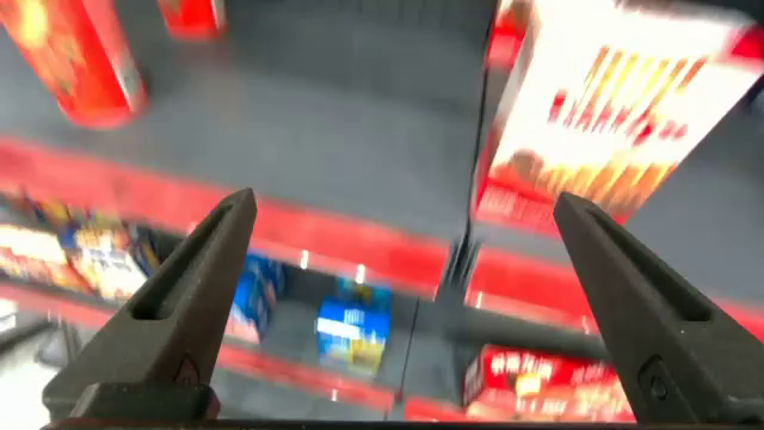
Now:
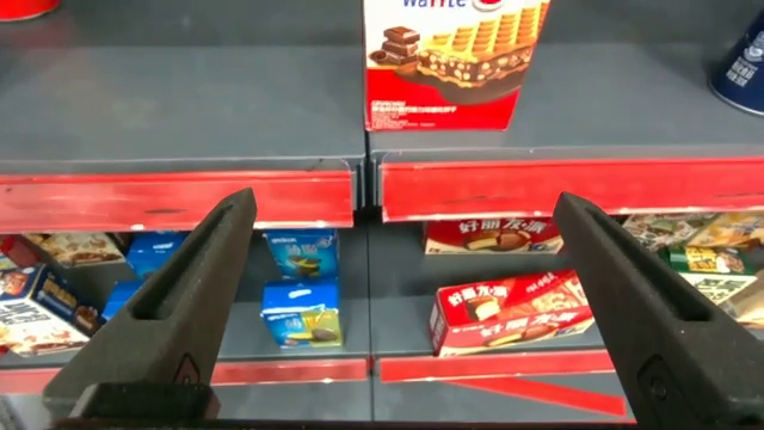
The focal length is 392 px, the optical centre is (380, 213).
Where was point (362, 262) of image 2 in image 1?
[413, 297]
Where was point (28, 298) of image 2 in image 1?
[126, 251]
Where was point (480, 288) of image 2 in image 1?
[525, 361]
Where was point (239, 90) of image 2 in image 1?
[362, 142]
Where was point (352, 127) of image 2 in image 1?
[457, 204]
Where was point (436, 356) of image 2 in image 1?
[464, 412]
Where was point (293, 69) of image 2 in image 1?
[412, 132]
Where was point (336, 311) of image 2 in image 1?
[383, 340]
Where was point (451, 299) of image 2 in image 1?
[494, 364]
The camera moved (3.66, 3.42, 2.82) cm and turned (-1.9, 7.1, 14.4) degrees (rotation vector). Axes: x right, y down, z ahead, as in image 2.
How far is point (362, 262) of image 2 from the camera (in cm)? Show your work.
Same point in image 1: (413, 297)
Lens distortion: small
With the camera's turn undone = (413, 297) rotated by (1.9, -7.1, -14.4) degrees = (383, 279)
Parallax in x = 383 - 362 = 21 px
Pixels from centre = 383 - 380 = 3 px
Depth = (focal length · move right - pixels from centre · move ahead) / parallax = (392 · 3.66 - 3 · 2.82) / 21 = (1434.72 - 8.46) / 21 = 1426.26 / 21 = 67.9 cm
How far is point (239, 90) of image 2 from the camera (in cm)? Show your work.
Same point in image 1: (362, 142)
Lens distortion: small
With the camera's turn undone = (362, 142) rotated by (1.9, -7.1, -14.4) degrees = (294, 140)
Parallax in x = 294 - 239 = 55 px
Pixels from centre = 294 - 380 = -86 px
Depth = (focal length · move right - pixels from centre · move ahead) / parallax = (392 · 3.66 - (-86) · 2.82) / 55 = (1434.72 - (-242.52)) / 55 = 1677.24 / 55 = 30.5 cm
